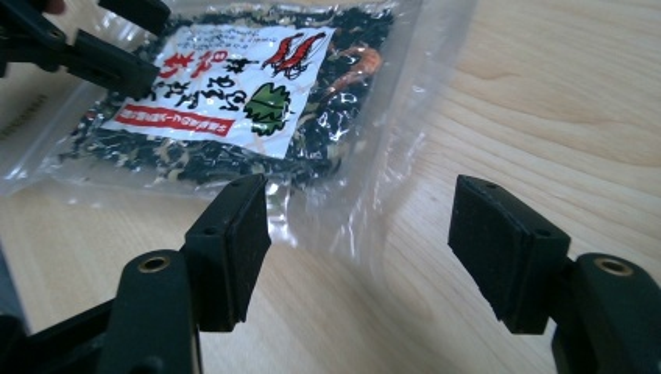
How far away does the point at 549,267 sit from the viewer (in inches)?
2.75

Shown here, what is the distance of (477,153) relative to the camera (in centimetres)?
16.5

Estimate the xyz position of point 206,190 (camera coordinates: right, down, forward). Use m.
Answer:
(-0.062, 0.002, 0.170)

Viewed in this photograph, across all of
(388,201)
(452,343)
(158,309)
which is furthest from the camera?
(388,201)

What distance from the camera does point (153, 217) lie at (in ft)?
0.587

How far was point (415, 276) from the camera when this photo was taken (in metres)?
0.142

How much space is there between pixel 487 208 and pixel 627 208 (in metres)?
0.103

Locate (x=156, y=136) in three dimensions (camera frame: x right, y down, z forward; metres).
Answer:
(-0.096, -0.028, 0.187)

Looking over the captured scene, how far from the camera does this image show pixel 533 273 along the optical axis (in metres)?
0.070

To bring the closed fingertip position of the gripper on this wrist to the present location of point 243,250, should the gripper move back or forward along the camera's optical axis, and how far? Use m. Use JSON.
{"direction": "back", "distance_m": 0.034}

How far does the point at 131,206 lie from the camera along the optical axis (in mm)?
185

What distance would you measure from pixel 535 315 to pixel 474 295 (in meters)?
0.064

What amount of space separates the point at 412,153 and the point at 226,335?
0.120 metres

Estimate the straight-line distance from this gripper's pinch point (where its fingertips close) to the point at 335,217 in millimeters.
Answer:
50

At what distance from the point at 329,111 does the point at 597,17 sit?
167 millimetres

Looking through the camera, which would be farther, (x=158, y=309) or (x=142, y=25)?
(x=142, y=25)

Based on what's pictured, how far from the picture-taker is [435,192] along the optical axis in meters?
0.159

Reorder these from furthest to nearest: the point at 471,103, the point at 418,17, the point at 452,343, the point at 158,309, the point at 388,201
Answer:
the point at 418,17 → the point at 471,103 → the point at 388,201 → the point at 452,343 → the point at 158,309

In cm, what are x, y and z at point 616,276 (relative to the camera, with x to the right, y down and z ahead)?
(5.3, 1.7, 6.2)

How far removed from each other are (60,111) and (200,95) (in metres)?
0.120

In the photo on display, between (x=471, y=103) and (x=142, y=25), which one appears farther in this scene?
(x=142, y=25)

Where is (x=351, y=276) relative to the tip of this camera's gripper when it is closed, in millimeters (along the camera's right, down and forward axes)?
(1, 32, 34)

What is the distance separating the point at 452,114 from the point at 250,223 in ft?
0.449

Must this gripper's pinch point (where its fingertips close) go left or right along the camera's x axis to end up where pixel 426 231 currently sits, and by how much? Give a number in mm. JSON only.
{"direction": "right", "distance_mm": 34}

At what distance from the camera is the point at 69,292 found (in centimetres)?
16.5

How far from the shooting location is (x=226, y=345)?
140mm

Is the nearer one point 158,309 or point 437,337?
point 158,309
